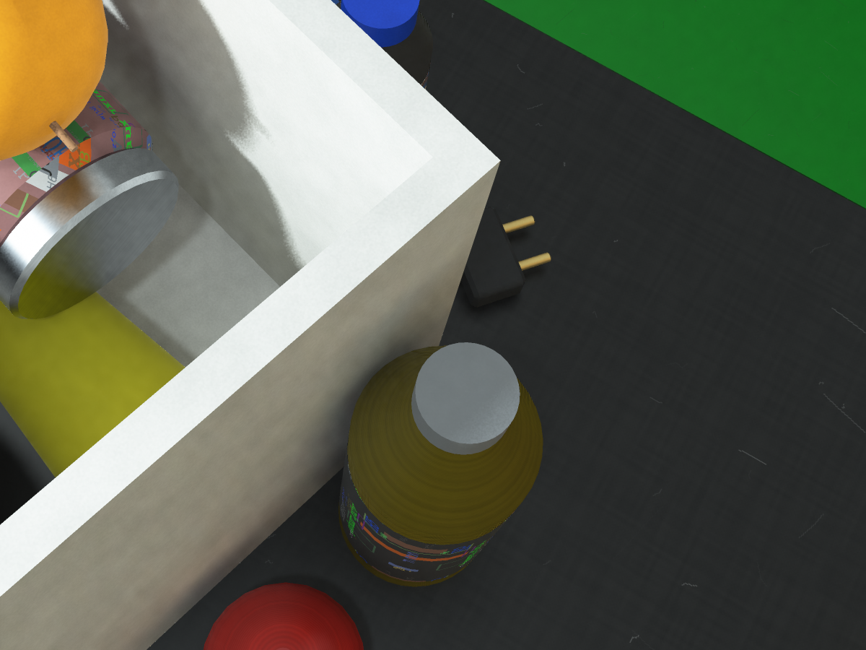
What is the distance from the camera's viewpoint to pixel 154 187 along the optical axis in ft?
1.400

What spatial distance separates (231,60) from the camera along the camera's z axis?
390 mm

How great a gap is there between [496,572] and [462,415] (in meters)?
0.180

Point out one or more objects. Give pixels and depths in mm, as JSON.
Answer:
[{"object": "plug", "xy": [496, 261], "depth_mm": 541}]

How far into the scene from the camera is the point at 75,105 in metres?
0.369

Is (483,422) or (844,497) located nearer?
(483,422)

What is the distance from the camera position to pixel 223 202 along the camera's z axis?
51.5 cm

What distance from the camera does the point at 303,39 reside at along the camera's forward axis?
336mm

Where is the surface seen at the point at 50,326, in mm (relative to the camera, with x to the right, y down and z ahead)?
(-141, 0, 454)

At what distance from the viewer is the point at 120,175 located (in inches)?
16.11

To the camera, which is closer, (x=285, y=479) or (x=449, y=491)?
(x=449, y=491)

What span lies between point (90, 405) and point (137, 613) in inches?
3.03

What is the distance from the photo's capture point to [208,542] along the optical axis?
417mm

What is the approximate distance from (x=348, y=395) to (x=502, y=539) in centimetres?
13.6

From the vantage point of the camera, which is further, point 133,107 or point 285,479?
point 133,107

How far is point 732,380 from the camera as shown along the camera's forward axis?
549 millimetres

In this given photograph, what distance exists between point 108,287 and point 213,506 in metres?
0.182

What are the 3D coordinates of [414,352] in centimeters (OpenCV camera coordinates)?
(-0.6, 0.9, 40.7)
